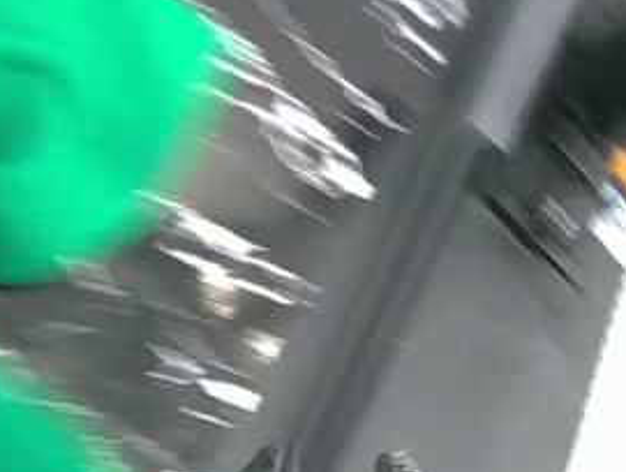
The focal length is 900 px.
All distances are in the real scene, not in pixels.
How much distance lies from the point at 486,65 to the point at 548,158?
0.05 meters

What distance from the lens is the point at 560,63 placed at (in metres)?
0.46

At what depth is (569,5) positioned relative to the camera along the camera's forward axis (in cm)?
47.9

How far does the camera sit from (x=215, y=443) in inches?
11.96

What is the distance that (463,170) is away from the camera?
410mm

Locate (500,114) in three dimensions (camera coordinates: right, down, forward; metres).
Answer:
(0.088, -0.056, 0.429)

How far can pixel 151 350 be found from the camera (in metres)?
0.30

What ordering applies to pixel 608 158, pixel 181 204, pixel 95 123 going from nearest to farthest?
pixel 95 123 → pixel 181 204 → pixel 608 158

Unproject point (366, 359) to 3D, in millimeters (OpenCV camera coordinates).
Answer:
(21, 49, 350)

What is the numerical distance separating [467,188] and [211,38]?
0.435 feet

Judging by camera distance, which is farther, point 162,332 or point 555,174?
point 555,174

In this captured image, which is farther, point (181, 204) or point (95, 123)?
point (181, 204)

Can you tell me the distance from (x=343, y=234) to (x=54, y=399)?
0.13 metres

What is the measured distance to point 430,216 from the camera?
0.39 metres

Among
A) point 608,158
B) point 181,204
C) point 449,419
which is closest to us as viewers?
point 181,204

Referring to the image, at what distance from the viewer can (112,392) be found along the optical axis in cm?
28.8

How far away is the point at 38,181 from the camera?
0.27 m

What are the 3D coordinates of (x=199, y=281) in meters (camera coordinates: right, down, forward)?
(-0.039, 0.016, 0.317)

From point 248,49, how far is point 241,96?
0.065 feet

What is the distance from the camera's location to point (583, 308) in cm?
43.2

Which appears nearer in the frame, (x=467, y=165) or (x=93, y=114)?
(x=93, y=114)

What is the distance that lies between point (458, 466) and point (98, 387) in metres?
0.16

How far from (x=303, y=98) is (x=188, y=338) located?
11.3 centimetres
